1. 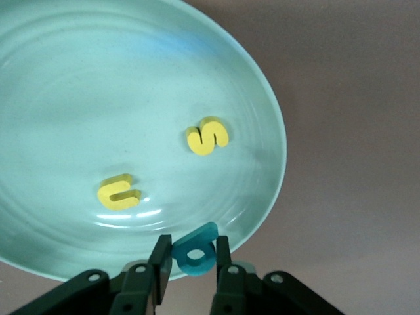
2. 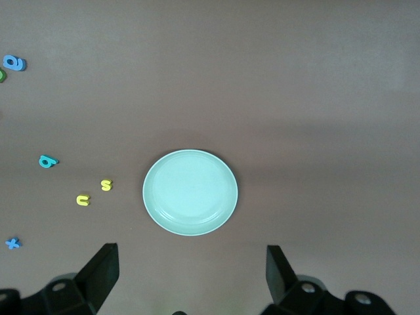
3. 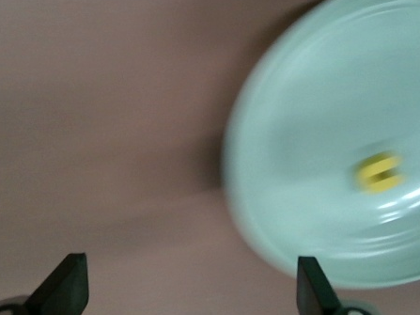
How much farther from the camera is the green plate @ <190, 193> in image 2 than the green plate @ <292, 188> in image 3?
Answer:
32.0 centimetres
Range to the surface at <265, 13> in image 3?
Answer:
18.7 centimetres
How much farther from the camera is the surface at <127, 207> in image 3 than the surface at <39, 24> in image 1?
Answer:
12.8 centimetres
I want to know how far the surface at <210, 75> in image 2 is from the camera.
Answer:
48.3 centimetres
